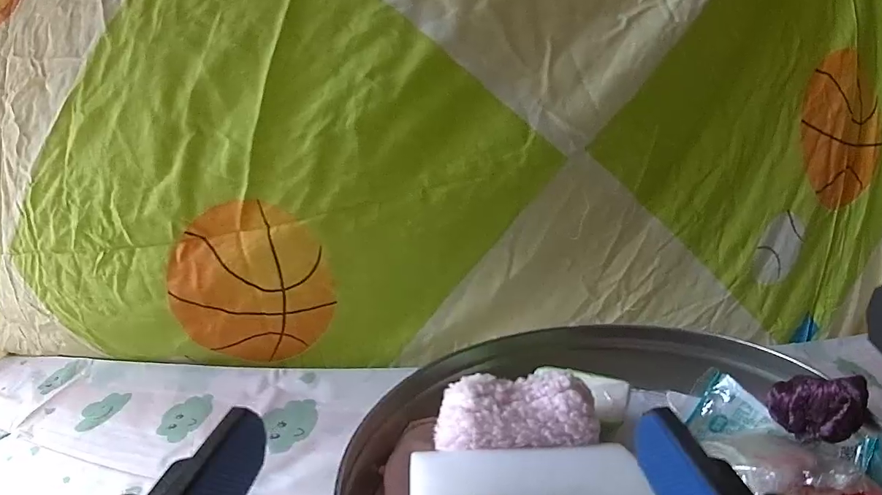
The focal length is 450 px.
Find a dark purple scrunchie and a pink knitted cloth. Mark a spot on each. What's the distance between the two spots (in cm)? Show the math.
Dark purple scrunchie: at (820, 406), depth ≈ 14.3 cm
Pink knitted cloth: at (544, 409), depth ≈ 16.3 cm
Difference in the image plane ≈ 13.1 cm
Depth difference = 16.3 − 14.3 = 2.0 cm
Straight-line distance = √(difference in the image plane² + depth difference²) = √(13.1² + 2.0²) = 13.3 cm
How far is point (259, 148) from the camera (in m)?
0.278
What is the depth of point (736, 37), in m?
0.267
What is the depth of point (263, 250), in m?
0.307
